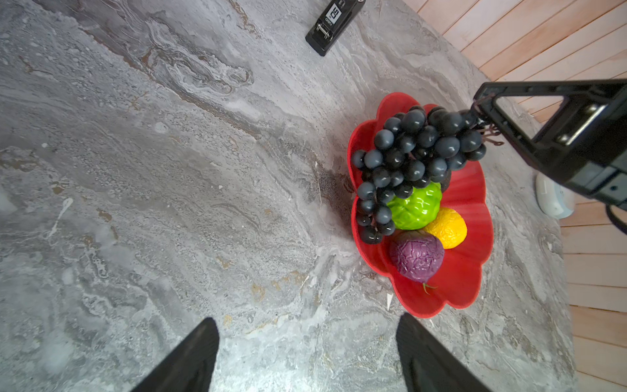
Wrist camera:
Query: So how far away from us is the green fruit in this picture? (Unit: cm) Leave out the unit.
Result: 23.8
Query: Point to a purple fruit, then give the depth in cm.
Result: (417, 254), 23.1 cm
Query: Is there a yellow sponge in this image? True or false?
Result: false
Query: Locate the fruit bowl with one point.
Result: (452, 299)
